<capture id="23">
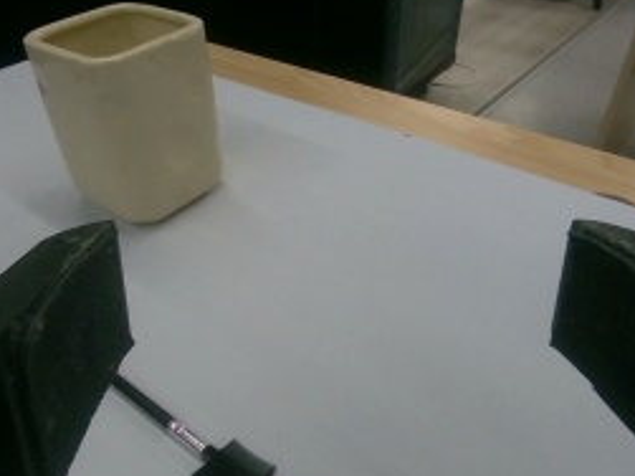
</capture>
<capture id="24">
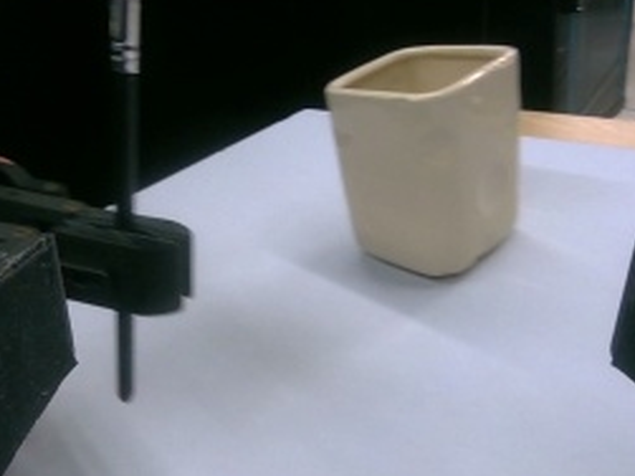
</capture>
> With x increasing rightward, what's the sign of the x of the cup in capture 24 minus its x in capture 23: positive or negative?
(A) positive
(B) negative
A
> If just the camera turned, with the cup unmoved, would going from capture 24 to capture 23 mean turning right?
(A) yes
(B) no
A
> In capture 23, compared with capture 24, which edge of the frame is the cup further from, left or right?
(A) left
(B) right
B
